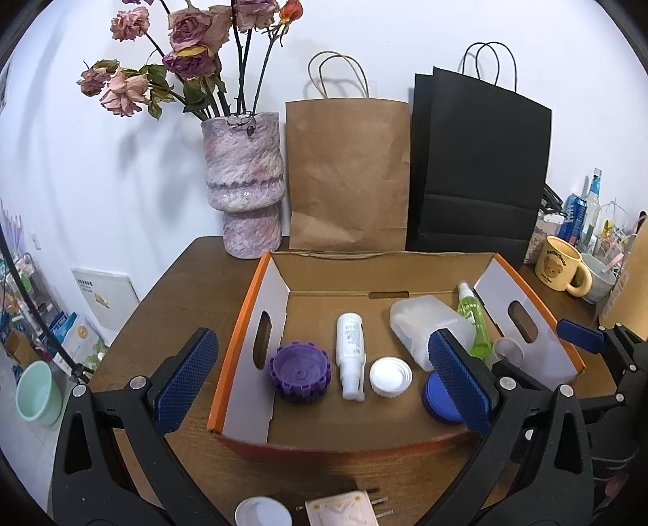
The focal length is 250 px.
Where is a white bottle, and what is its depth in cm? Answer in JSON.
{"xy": [350, 348], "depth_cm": 22.7}
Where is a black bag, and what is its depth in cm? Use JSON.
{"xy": [478, 170], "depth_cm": 31.5}
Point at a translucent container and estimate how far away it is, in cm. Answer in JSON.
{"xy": [425, 323], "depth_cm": 21.8}
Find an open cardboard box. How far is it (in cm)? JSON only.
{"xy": [259, 291], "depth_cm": 24.6}
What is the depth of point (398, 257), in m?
0.305
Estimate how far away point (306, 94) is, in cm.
37.0
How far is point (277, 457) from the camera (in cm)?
13.2
